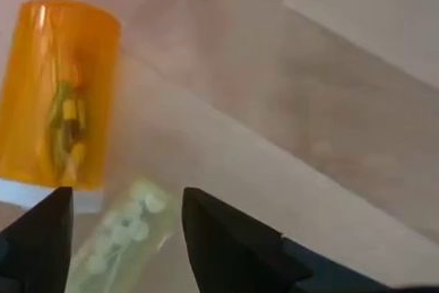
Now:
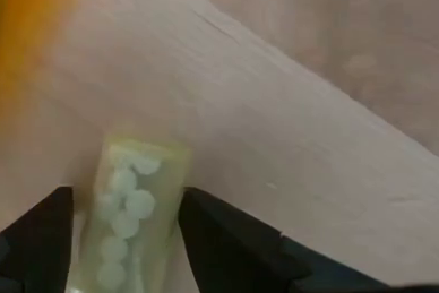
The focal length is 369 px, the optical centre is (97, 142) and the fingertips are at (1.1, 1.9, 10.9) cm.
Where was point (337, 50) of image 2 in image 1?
[306, 138]
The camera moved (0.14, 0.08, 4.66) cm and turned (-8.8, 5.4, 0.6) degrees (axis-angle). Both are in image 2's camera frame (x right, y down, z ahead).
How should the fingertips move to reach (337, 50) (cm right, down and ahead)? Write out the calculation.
Same point in image 1: (306, 138)
Lens distortion: small
With the camera's turn undone = (306, 138) rotated by (8.8, -5.4, -0.6) degrees = (264, 80)
Shift in x = 264 - 337 = -73 px
Pixels from centre = 264 - 97 = 167 px
Depth = (focal length * move right - pixels from centre * move ahead) / shift = (369 * 0.14 - 167 * 4.66) / (-73) = (51.66 - 778.22) / (-73) = -726.56 / (-73) = 10.0 cm
Right of the camera = (x - centre x) * depth / focal length = (337 - 97) * 10.0 / 369 = 6.5 cm
Down from the camera = (y - centre y) * depth / focal length = (50 - 142) * 10.0 / 369 = -2.5 cm
Offset = (right, down, depth) - fingertips = (6.5, -2.5, 10.0) - (1.1, 1.9, 10.9) = (5.4, -4.4, -0.9) cm
Is that point where the fingertips would close? no
